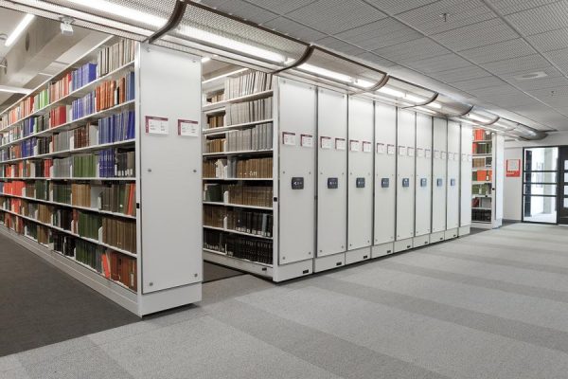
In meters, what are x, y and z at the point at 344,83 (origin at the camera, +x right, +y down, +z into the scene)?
(0.75, -1.31, 4.74)

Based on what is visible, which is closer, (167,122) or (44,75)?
(167,122)

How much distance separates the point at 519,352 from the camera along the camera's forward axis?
288 cm

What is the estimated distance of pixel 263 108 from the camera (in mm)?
4836

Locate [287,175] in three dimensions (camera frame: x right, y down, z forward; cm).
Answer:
(4, -17, 471)

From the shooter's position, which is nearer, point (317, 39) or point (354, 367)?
point (354, 367)

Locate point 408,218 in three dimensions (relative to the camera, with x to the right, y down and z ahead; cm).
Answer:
(220, 51, 676)

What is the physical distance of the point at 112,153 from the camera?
13.2ft

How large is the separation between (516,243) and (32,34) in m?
9.27

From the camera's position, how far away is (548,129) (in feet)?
35.3

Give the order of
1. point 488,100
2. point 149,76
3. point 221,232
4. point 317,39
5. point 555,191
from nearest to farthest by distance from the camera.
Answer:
point 149,76 → point 317,39 → point 221,232 → point 488,100 → point 555,191

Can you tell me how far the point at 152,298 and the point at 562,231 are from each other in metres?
10.3

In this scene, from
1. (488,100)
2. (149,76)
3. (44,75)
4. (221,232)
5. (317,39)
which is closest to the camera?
(149,76)

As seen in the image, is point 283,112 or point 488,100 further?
point 488,100

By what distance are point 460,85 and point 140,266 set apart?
17.2ft

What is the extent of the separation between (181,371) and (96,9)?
8.48 feet

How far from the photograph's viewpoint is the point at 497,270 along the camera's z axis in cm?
552

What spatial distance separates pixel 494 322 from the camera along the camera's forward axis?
3510 mm

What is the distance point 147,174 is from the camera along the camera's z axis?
3475mm

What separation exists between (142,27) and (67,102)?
3.20 metres

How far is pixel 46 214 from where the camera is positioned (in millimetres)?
5871

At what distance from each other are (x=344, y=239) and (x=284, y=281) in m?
1.22

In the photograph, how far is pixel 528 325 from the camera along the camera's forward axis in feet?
11.3
